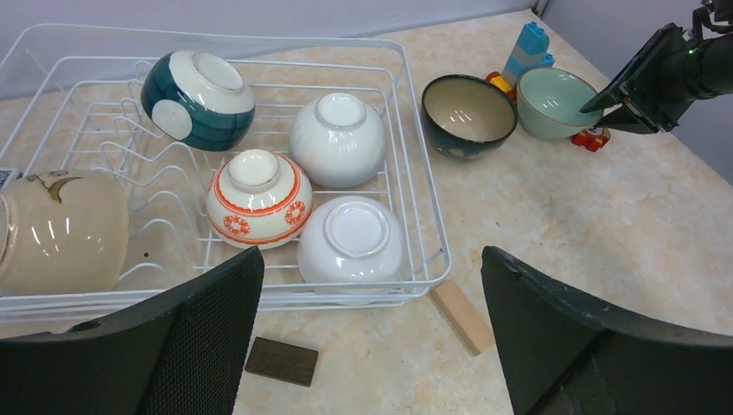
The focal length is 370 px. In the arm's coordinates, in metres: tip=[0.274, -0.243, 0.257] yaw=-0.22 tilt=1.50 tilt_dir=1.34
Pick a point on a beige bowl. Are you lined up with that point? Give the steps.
Beige bowl: at (60, 229)
Spot straight below the gripper: (342, 381)
Gap right in the image ≈ -0.211 m
Gap up in the image ≈ 0.070 m
Image right, in the arm's axes = (cos(yaw), sin(yaw)) = (cos(-0.22), sin(-0.22)) = (0.976, -0.218)
Image up, in the arm's axes = (-sin(yaw), cos(yaw)) = (0.218, 0.976)
Move = gap right × image right + gap up × image up = -0.211 × (0.976, -0.218) + 0.070 × (0.218, 0.976) = (-0.191, 0.114) m
Target = tip + move = (0.274, -0.243) + (-0.191, 0.114) = (0.083, -0.129) m
Length of the move = √((-0.191)² + 0.114²) = 0.222 m
Lined up (within 0.02 m)? 0.222 ≥ 0.02, so no
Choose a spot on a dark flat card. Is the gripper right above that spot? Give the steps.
Dark flat card: at (281, 361)
Spot straight below the gripper: (342, 381)
Gap right in the image ≈ -0.057 m
Gap up in the image ≈ 0.011 m
Image right, in the arm's axes = (cos(yaw), sin(yaw)) = (cos(-0.22), sin(-0.22)) = (0.976, -0.218)
Image up, in the arm's axes = (-sin(yaw), cos(yaw)) = (0.218, 0.976)
Move = gap right × image right + gap up × image up = -0.057 × (0.976, -0.218) + 0.011 × (0.218, 0.976) = (-0.053, 0.023) m
Target = tip + move = (0.274, -0.243) + (-0.053, 0.023) = (0.221, -0.220) m
Length of the move = √((-0.053)² + 0.023²) = 0.058 m
Lined up (within 0.02 m)? 0.058 ≥ 0.02, so no
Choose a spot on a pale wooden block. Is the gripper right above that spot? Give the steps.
Pale wooden block: at (461, 316)
Spot straight below the gripper: (342, 381)
Gap right in the image ≈ 0.115 m
Gap up in the image ≈ 0.059 m
Image right, in the arm's axes = (cos(yaw), sin(yaw)) = (cos(-0.22), sin(-0.22)) = (0.976, -0.218)
Image up, in the arm's axes = (-sin(yaw), cos(yaw)) = (0.218, 0.976)
Move = gap right × image right + gap up × image up = 0.115 × (0.976, -0.218) + 0.059 × (0.218, 0.976) = (0.125, 0.033) m
Target = tip + move = (0.274, -0.243) + (0.125, 0.033) = (0.399, -0.210) m
Length of the move = √(0.125² + 0.033²) = 0.129 m
Lined up (within 0.02 m)? 0.129 ≥ 0.02, so no
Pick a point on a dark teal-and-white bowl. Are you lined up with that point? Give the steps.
Dark teal-and-white bowl: at (196, 98)
Spot straight below the gripper: (342, 381)
Gap right in the image ≈ -0.159 m
Gap up in the image ≈ 0.225 m
Image right, in the arm's axes = (cos(yaw), sin(yaw)) = (cos(-0.22), sin(-0.22)) = (0.976, -0.218)
Image up, in the arm's axes = (-sin(yaw), cos(yaw)) = (0.218, 0.976)
Move = gap right × image right + gap up × image up = -0.159 × (0.976, -0.218) + 0.225 × (0.218, 0.976) = (-0.106, 0.254) m
Target = tip + move = (0.274, -0.243) + (-0.106, 0.254) = (0.168, 0.011) m
Length of the move = √((-0.106)² + 0.254²) = 0.275 m
Lined up (within 0.02 m)? 0.275 ≥ 0.02, so no
